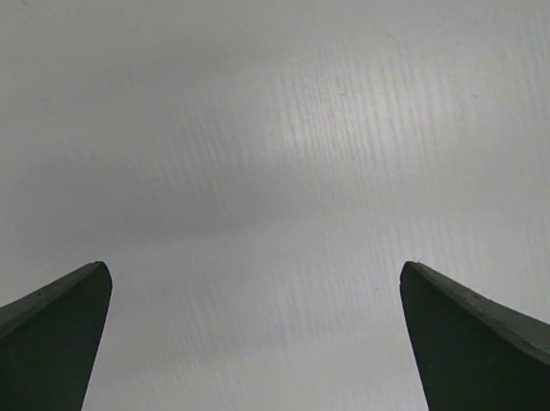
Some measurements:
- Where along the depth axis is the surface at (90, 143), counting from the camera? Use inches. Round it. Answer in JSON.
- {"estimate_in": 9}
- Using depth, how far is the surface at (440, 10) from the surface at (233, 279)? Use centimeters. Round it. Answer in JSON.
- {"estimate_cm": 16}
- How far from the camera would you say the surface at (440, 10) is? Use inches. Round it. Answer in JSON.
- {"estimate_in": 9}
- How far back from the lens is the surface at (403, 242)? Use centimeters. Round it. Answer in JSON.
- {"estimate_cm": 25}
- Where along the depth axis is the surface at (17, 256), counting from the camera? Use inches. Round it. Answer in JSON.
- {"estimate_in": 9}
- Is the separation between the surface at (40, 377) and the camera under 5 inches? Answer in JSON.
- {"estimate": true}
